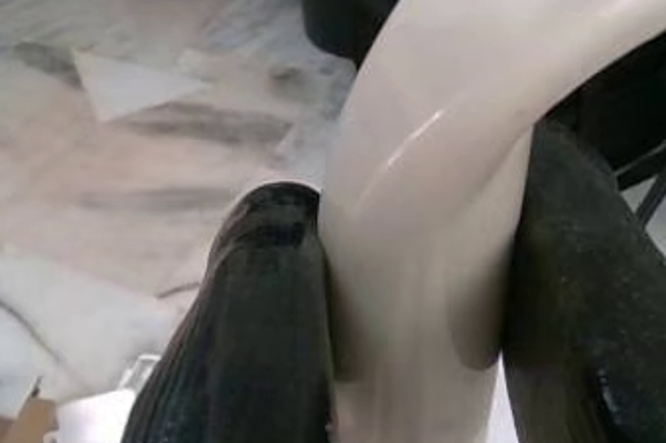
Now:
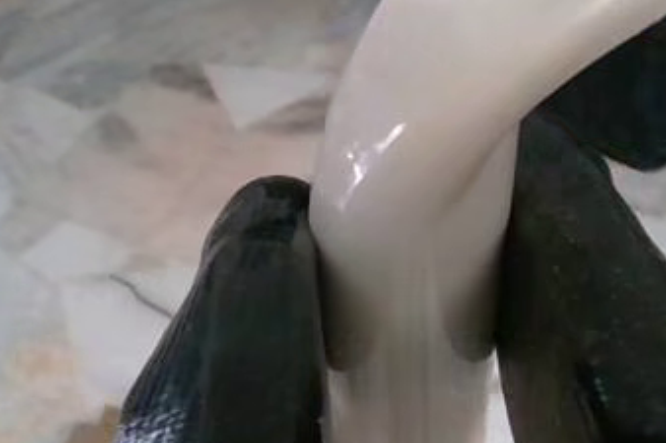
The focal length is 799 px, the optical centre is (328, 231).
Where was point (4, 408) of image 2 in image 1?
out of view
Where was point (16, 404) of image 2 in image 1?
out of view
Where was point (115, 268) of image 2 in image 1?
out of view
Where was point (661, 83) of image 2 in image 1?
hidden
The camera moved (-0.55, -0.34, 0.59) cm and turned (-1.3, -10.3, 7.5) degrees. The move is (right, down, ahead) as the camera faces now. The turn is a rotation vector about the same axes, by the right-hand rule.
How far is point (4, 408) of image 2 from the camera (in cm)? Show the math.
Same point in image 1: out of view, so can't triangulate
Estimated depth ≈ 100.1 cm
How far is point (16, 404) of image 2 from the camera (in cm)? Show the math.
Same point in image 1: out of view, so can't triangulate
Estimated depth ≈ 100.1 cm
